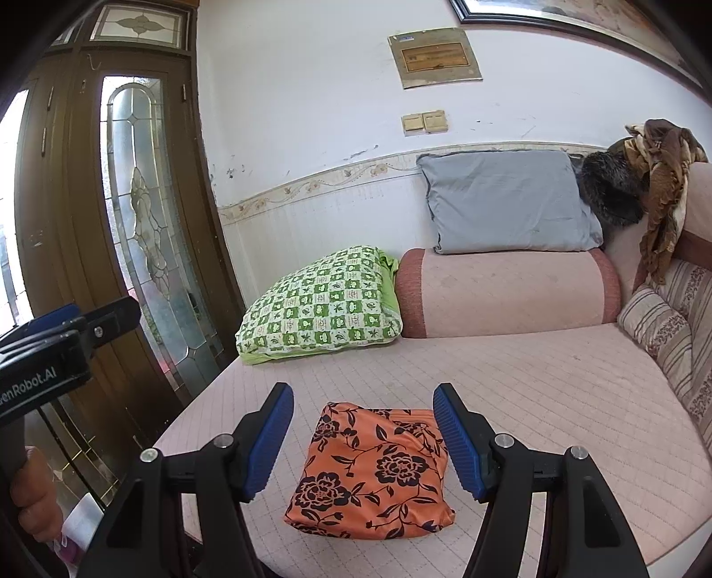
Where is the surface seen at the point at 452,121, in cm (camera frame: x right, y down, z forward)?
(34.4, -71.8, 79.6)

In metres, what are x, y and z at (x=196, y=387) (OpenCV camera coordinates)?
(-0.733, 0.331, 1.030)

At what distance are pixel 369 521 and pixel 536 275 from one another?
0.777 meters

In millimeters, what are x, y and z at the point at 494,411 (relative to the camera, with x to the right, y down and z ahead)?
(268, 197, 478)

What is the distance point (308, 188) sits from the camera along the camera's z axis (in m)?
1.079

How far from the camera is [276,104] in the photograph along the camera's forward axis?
0.936 metres

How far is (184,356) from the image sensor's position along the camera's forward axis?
3.243 ft

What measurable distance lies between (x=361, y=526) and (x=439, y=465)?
147mm

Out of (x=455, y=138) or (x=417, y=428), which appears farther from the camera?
(x=455, y=138)

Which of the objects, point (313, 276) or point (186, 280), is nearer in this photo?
point (313, 276)

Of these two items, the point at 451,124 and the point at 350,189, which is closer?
the point at 451,124

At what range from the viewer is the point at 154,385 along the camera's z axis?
2.689 ft

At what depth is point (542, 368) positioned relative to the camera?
1.790ft

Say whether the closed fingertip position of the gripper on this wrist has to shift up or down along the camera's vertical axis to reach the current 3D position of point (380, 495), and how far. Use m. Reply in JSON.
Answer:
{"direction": "down", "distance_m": 0.214}

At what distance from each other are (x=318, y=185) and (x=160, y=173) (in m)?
0.734

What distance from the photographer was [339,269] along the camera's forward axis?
2.808 ft

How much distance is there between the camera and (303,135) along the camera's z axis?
981mm

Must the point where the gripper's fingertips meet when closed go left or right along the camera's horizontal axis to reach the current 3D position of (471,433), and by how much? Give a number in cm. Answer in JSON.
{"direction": "right", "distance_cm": 3.7}

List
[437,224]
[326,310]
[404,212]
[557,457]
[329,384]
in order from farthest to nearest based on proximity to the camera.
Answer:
[404,212] > [437,224] > [326,310] > [329,384] > [557,457]

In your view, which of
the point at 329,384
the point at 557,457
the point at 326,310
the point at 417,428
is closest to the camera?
the point at 557,457

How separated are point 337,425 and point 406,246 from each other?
0.784 meters

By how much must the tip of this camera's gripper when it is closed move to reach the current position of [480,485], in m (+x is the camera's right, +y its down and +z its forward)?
(0.034, 0.015, -0.066)

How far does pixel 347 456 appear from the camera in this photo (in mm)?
390

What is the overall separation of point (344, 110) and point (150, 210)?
90.2 centimetres

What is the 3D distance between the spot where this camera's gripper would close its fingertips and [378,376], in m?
0.560

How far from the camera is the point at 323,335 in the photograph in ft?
2.498

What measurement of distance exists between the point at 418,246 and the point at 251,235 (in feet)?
2.688
